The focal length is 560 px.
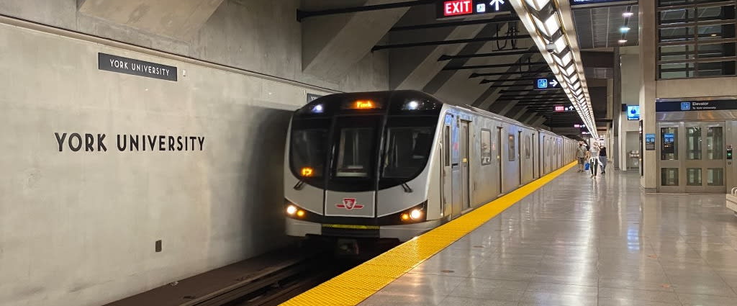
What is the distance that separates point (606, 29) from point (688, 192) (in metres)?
7.46

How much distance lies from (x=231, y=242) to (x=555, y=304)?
526 cm

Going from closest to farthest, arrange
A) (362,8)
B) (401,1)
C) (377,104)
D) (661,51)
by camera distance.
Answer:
(377,104)
(362,8)
(401,1)
(661,51)

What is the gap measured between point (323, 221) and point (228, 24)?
3195mm

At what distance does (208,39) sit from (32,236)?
3517 mm

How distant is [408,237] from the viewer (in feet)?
24.4

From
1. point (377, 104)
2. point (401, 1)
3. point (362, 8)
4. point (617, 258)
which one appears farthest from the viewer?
point (401, 1)

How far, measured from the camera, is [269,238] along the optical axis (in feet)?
30.3

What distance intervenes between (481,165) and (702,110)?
699 centimetres

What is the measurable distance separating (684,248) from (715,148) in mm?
9229

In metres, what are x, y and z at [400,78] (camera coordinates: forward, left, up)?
(14.96, -0.86, 2.00)

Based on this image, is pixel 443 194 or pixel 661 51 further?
pixel 661 51

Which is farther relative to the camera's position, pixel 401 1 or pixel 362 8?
pixel 401 1

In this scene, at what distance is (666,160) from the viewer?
47.8ft

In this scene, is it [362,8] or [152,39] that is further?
[362,8]

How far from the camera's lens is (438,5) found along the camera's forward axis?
31.1 feet

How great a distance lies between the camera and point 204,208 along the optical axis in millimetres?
7719

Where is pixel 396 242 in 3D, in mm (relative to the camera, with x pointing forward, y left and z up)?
(7781, -385, -1241)

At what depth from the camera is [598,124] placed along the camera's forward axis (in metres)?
59.6

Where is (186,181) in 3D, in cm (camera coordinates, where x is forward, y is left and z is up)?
(734, 239, -37)

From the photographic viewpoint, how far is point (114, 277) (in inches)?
244

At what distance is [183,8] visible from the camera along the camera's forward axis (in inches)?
265

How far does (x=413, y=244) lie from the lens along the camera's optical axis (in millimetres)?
7000
